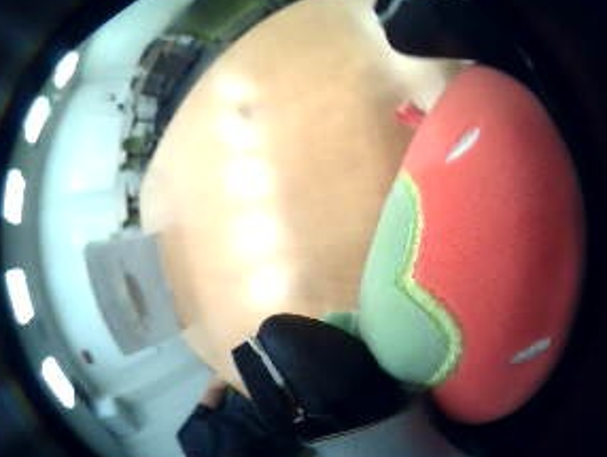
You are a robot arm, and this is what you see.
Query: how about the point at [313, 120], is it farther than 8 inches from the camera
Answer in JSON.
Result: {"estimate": false}
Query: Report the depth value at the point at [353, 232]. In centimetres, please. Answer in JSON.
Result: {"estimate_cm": 9.4}
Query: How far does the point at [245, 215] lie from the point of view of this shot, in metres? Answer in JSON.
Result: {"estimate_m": 0.130}
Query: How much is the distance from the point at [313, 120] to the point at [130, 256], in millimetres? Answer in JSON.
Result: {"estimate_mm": 344}
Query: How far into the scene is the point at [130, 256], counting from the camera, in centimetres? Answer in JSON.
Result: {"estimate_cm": 18.7}
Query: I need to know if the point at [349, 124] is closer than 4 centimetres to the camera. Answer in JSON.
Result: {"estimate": false}
